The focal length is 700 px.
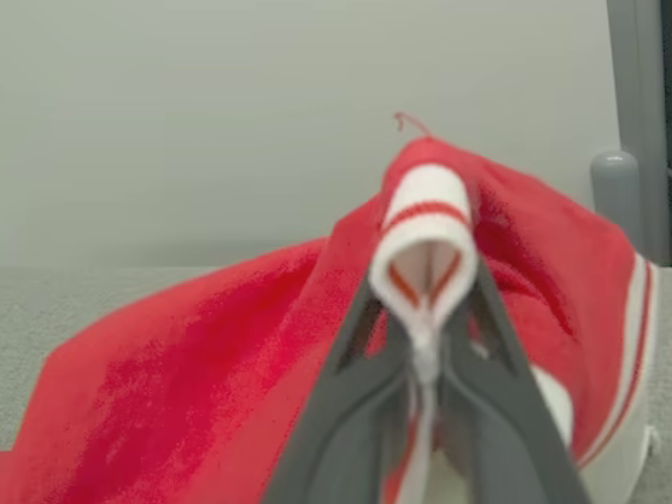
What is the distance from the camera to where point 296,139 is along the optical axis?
658 mm

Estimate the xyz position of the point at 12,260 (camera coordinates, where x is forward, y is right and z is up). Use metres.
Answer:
(1.038, -0.449, -0.010)

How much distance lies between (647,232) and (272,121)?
35.0 cm

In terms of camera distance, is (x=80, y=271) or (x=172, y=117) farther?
(x=172, y=117)

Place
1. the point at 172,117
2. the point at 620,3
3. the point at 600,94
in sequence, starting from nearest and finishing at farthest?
the point at 620,3
the point at 600,94
the point at 172,117

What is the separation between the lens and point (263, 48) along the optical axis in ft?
1.95

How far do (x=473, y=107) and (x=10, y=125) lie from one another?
532 millimetres

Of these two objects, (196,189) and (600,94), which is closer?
(600,94)

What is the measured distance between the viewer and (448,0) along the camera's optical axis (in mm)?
495

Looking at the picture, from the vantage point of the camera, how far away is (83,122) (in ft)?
2.49

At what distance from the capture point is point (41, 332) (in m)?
0.41

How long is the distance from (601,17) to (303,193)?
13.57 inches

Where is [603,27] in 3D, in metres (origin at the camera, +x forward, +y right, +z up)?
(0.463, 0.187, 0.159)

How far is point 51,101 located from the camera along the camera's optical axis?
751 millimetres

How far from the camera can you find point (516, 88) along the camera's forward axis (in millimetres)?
524

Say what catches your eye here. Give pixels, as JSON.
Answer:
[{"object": "folded striped band", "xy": [422, 223]}]

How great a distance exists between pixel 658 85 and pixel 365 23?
22.8cm

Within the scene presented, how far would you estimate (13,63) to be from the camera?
28.81 inches
